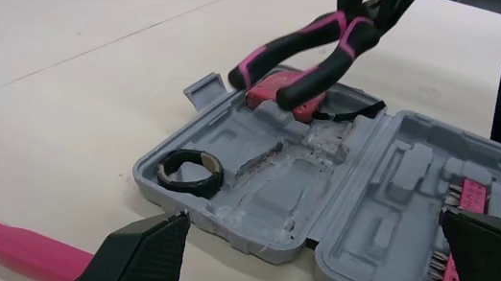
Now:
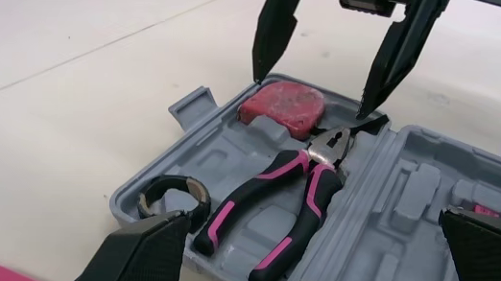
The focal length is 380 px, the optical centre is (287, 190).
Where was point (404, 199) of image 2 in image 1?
[399, 173]
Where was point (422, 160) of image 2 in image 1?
[416, 141]
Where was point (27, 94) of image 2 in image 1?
[46, 80]
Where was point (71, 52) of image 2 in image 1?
[85, 44]
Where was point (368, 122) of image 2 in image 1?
[365, 107]
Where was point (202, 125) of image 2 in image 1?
[212, 107]
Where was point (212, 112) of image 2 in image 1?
[221, 97]
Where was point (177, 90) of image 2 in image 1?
[186, 79]
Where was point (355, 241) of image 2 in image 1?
[355, 206]
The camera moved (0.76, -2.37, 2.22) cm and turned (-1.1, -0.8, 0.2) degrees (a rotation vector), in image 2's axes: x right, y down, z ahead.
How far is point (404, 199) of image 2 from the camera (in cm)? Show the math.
Same point in image 1: (399, 173)
Lens distortion: small
Without the rotation = (399, 173) rotated by (1.1, 0.8, -0.2) degrees = (405, 165)
Parallax in y = 165 - 199 = -34 px
Pixels from centre = 165 - 190 = -25 px
Depth = (focal length · move down - pixels from centre · move ahead) / parallax = (380 · (-2.37) - (-25) · 2.22) / (-34) = (-900.6 - (-55.5)) / (-34) = -845.1 / (-34) = 24.9 cm
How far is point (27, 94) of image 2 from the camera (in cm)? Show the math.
Same point in image 1: (46, 80)
Lens distortion: small
Without the rotation = (46, 80) rotated by (1.1, 0.8, -0.2) degrees = (52, 74)
Parallax in x = 52 - 27 = 25 px
Pixels from centre = 52 - 287 = -235 px
Depth = (focal length · move right - pixels from centre · move ahead) / parallax = (380 · 0.76 - (-235) · 2.22) / 25 = (288.8 - (-521.7)) / 25 = 810.5 / 25 = 32.4 cm
